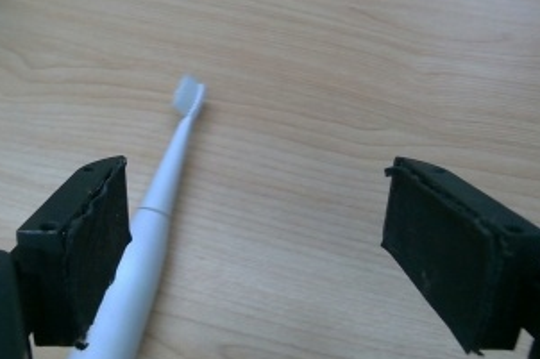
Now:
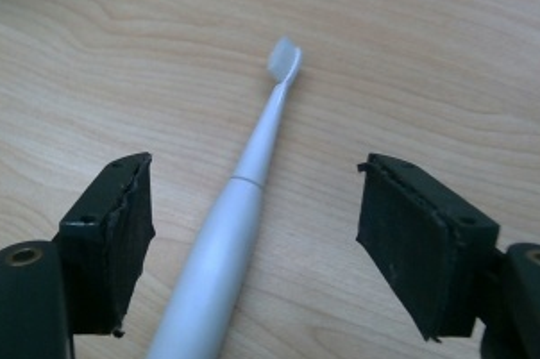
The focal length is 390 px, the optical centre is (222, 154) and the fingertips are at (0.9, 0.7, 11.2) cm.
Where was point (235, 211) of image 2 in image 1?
[142, 241]
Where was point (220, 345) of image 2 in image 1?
out of view
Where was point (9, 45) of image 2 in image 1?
out of view
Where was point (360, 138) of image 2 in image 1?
[263, 161]
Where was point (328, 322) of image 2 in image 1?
[236, 339]
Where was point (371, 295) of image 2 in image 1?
[276, 308]
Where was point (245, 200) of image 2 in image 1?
[153, 229]
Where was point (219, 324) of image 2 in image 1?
[128, 352]
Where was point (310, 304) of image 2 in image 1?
[219, 323]
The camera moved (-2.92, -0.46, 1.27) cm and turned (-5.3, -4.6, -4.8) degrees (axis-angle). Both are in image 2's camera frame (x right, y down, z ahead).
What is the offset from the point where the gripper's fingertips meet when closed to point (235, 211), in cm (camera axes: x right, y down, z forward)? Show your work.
In image 1: (142, 241)
Lens distortion: small
Corrected for the turn = (142, 241) rotated by (5.3, 4.6, 4.8) degrees = (170, 197)
Parallax in x = 170 − 235 = -65 px
Pixels from centre = 170 − 222 = -52 px
Depth = (focal length × move right − pixels from centre × move ahead) / parallax = (390 × (-2.92) − (-52) × 1.27) / (-65) = (-1138.8 − (-66.04)) / (-65) = -1072.76 / (-65) = 16.5 cm
Right of the camera = (x − centre x) × depth / focal length = (235 − 222) × 16.5 / 390 = 0.6 cm
Down from the camera = (y − centre y) × depth / focal length = (211 − 154) × 16.5 / 390 = 2.4 cm
Offset = (right, down, depth) − fingertips = (0.6, 2.4, 16.5) − (0.9, 0.7, 11.2) = (-0.3, 1.7, 5.3) cm
Would closing now pinch that exact spot? no
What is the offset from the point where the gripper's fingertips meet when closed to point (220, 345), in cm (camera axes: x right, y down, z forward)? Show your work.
In image 1: out of view, so can't triangulate
Estimated depth ≈ 14.5 cm
Right of the camera = (x − centre x) × depth / focal length = (220 − 222) × 14.5 / 390 = -0.1 cm
Down from the camera = (y − centre y) × depth / focal length = (345 − 154) × 14.5 / 390 = 7.1 cm
Offset = (right, down, depth) − fingertips = (-0.1, 7.1, 14.5) − (0.9, 0.7, 11.2) = (-1.0, 6.4, 3.3) cm
Would closing now pinch that exact spot? no
